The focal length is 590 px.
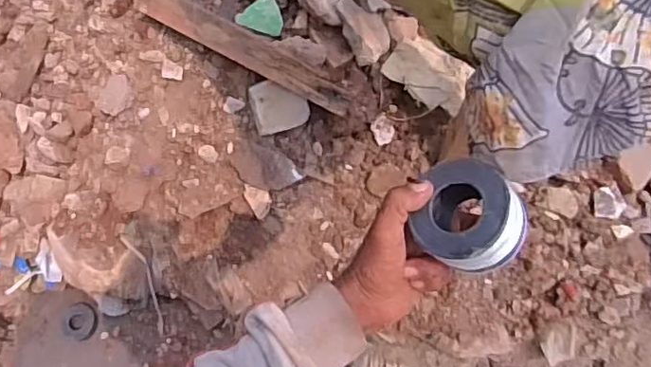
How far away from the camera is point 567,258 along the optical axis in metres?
1.463

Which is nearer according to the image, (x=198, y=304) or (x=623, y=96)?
(x=623, y=96)

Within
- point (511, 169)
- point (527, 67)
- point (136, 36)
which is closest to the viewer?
point (527, 67)

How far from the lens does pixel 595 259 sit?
147.1cm

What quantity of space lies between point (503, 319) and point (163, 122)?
92.1 centimetres

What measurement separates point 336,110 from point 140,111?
1.443 feet

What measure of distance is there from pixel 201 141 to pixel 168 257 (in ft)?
1.062

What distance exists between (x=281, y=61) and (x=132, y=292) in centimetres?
68.9

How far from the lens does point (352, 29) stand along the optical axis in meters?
1.214

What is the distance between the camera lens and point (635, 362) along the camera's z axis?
4.958 feet

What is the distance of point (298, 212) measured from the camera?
1.323 metres

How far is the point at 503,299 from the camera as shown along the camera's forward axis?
146.4 cm

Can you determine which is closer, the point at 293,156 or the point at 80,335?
the point at 293,156

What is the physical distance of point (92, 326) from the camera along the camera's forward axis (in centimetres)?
151.1

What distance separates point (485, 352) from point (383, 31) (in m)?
0.784

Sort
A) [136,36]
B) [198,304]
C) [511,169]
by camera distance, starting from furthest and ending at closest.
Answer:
[198,304]
[136,36]
[511,169]

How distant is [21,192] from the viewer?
138.3 centimetres

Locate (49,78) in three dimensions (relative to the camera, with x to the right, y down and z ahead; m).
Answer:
(-0.658, -0.250, 1.318)

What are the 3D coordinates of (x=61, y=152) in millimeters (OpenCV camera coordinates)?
(-631, -75, 1336)

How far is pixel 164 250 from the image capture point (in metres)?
1.417

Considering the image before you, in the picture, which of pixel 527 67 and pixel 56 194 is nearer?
pixel 527 67

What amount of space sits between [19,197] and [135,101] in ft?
1.363

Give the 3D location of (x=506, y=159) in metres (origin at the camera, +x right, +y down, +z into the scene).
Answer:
(0.140, -0.021, 0.478)
